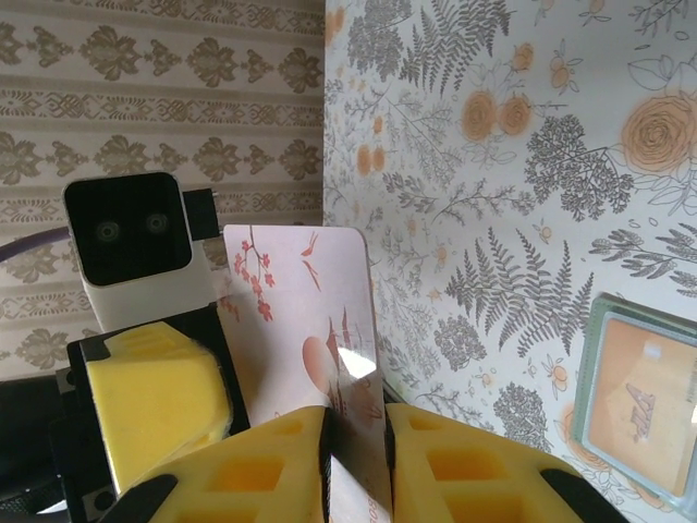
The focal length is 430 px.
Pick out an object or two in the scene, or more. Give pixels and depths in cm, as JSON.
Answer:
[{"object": "tan card", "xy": [643, 409], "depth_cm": 24.3}]

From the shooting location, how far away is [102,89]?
1.912 ft

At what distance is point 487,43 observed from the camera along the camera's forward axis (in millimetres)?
333

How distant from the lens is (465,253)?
0.382 m

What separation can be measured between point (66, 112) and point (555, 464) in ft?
2.295

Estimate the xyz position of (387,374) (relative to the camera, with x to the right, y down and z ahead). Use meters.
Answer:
(0.045, 0.145, 0.544)

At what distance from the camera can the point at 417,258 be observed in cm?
45.5

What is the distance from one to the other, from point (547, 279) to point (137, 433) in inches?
10.94

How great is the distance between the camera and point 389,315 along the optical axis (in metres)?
0.524

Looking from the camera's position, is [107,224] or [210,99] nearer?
[107,224]

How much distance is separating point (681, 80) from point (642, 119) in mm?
24

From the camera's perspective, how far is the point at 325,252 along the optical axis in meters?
0.084

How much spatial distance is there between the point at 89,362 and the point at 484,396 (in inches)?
13.35

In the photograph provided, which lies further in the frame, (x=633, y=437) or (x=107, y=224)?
(x=633, y=437)

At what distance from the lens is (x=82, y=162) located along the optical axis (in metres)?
0.596

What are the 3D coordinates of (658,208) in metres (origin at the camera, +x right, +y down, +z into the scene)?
(0.167, -0.029, 0.229)

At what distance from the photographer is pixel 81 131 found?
585mm

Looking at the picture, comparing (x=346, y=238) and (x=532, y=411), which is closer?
(x=346, y=238)
